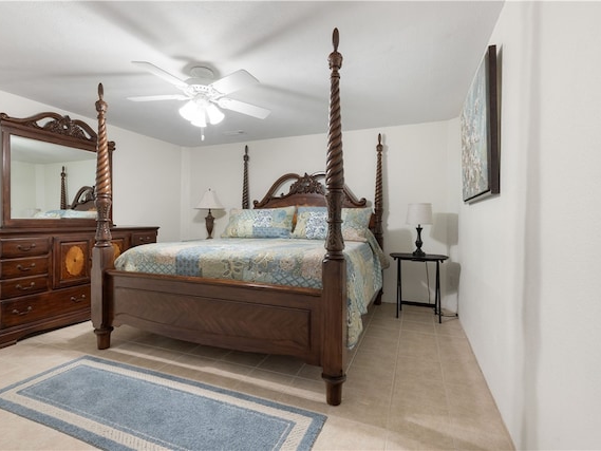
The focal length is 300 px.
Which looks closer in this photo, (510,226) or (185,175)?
(510,226)

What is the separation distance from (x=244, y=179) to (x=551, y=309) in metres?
3.97

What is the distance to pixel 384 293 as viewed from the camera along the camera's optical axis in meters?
4.00

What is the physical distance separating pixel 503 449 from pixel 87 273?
3.64 meters

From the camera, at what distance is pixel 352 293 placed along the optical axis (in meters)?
1.91

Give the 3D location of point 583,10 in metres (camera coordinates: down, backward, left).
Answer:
(-0.62, -0.91, -0.81)

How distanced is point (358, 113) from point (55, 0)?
2.71 meters

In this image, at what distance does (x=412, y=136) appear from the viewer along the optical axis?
3869 mm

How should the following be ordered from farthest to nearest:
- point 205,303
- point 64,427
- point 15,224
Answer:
point 15,224, point 205,303, point 64,427

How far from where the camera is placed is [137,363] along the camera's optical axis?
2.16m

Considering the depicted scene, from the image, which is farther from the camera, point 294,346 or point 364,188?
point 364,188

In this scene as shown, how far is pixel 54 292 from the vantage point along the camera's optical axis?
9.18 feet

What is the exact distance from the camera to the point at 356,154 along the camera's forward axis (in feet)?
13.5

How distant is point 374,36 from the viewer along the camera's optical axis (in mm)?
2012

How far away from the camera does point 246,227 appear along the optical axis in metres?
3.71

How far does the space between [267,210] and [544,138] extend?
9.87ft

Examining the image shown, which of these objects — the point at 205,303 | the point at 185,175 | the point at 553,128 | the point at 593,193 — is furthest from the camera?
the point at 185,175

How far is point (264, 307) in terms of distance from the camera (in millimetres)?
1926

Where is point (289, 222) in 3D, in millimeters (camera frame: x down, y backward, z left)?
(-40, -3740, 138)

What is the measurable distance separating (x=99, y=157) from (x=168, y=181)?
2516 mm

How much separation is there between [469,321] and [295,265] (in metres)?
1.71

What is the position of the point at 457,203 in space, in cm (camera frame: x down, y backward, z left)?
(-24, -341, -172)

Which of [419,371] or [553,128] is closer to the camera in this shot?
[553,128]
